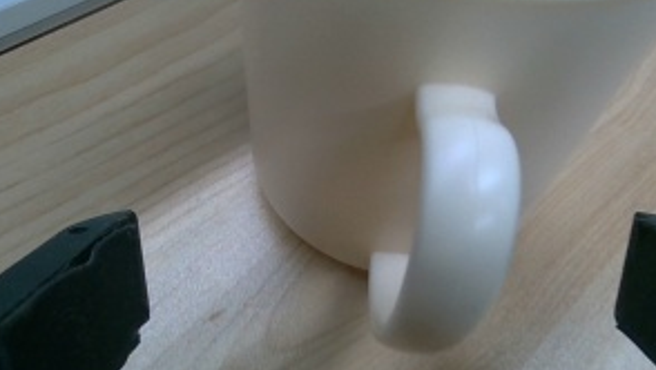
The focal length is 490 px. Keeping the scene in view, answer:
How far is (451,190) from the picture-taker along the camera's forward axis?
60 mm

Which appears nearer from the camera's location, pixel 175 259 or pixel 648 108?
pixel 175 259

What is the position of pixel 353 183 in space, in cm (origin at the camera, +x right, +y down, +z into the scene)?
(0.5, 0.0, 9.9)

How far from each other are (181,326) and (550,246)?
0.350 ft

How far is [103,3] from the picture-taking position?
0.602 ft

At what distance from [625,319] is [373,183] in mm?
51

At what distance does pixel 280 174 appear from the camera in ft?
0.386

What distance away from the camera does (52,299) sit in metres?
0.063

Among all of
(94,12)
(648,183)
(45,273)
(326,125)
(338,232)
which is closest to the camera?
(45,273)

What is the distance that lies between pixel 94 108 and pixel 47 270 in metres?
0.110

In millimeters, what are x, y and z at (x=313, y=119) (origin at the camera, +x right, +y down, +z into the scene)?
(-3, -12, 91)

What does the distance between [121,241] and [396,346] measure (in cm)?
4.8

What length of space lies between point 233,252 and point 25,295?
77 mm

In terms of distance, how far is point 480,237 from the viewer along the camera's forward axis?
6.0 cm

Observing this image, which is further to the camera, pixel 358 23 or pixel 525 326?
pixel 525 326

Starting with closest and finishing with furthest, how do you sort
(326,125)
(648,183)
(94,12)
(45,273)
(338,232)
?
1. (45,273)
2. (326,125)
3. (338,232)
4. (648,183)
5. (94,12)

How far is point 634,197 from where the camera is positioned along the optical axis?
0.154m

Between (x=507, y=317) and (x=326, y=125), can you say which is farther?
(x=507, y=317)

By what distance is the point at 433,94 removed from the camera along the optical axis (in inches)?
2.85

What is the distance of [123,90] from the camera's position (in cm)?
16.6

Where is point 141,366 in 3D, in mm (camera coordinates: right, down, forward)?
(-46, 45, 118)

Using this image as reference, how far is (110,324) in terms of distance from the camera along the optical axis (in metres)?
0.075

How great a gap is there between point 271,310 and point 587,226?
9.9cm
